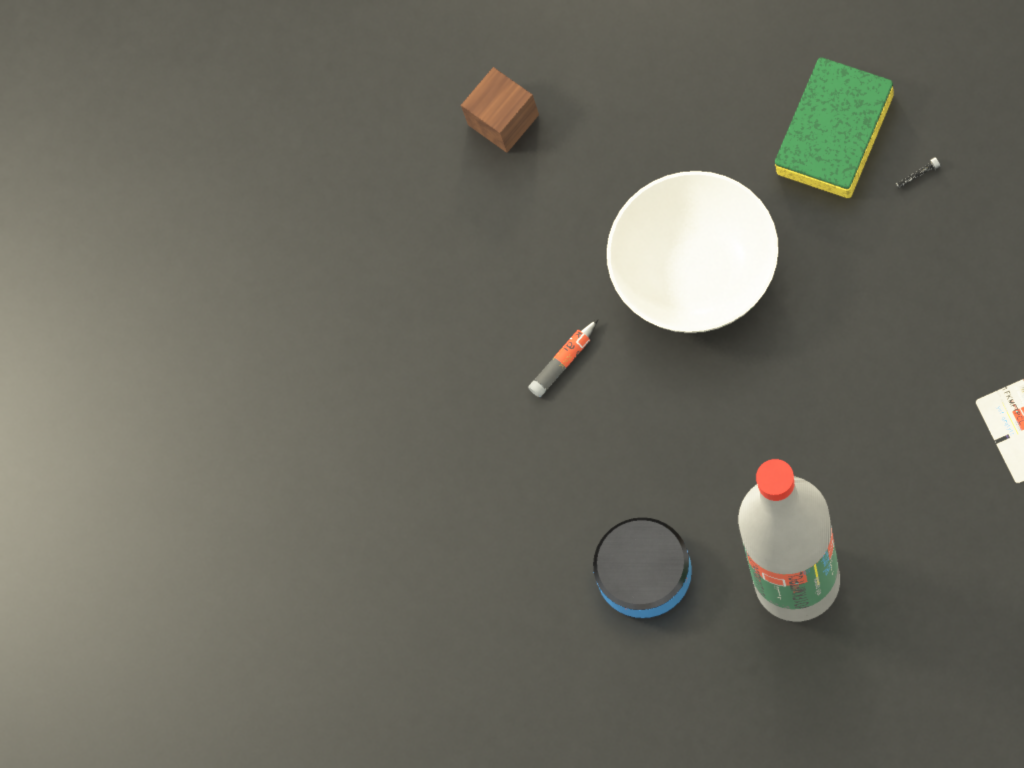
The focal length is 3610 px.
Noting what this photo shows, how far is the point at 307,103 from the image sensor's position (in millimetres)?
3413

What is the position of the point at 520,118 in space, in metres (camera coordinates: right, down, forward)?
(0.008, -0.246, 3.344)

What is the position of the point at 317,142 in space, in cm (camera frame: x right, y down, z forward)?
(-18.3, -22.7, 339.9)

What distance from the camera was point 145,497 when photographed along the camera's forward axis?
3.305m

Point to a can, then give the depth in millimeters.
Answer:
(642,567), 3183 millimeters

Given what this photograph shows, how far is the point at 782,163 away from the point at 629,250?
0.161 m

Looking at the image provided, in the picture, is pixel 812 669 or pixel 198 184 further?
pixel 198 184

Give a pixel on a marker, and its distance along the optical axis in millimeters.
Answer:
(562, 360), 3279 millimeters

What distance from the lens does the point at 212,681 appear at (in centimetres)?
323.9

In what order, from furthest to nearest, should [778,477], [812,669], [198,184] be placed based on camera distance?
[198,184], [812,669], [778,477]

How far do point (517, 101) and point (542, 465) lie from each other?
1.122 ft

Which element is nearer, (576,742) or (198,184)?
(576,742)

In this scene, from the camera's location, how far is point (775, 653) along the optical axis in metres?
3.177

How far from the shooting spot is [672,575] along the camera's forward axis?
3177 millimetres

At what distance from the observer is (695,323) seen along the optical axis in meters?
3.268

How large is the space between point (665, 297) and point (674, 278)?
0.020 metres

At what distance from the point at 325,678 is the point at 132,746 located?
7.21 inches

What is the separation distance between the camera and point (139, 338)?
3.358m

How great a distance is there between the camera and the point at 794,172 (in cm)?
330.2
